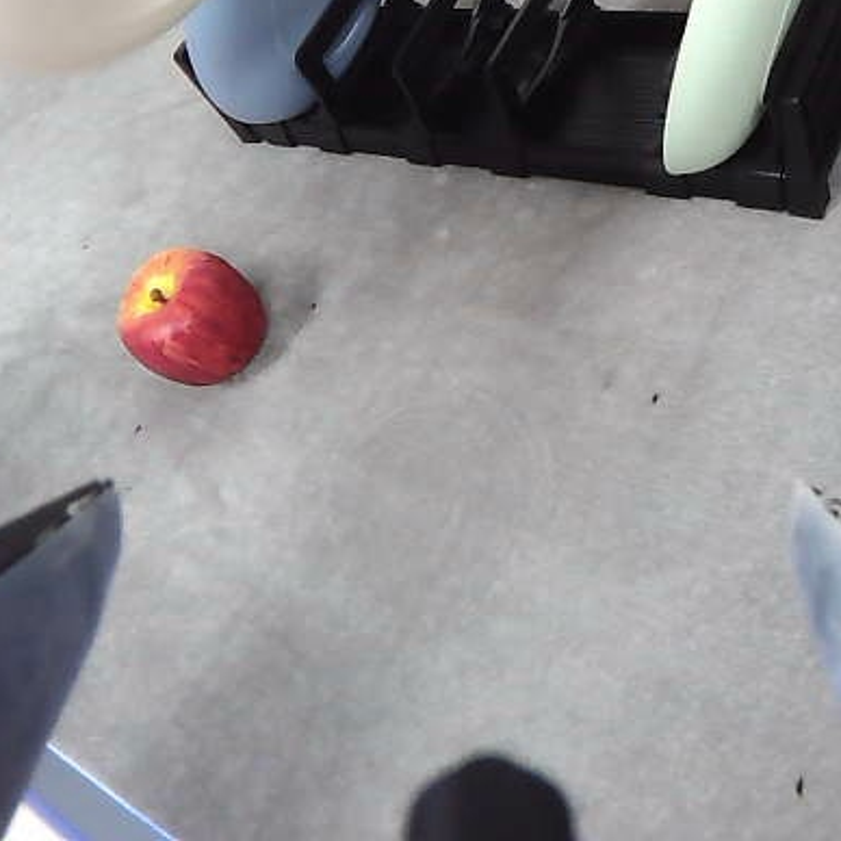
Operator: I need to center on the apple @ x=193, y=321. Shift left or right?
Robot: left
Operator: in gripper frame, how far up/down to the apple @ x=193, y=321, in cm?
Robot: down by 11.2cm
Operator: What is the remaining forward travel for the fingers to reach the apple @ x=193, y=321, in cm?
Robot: approximately 35.4cm
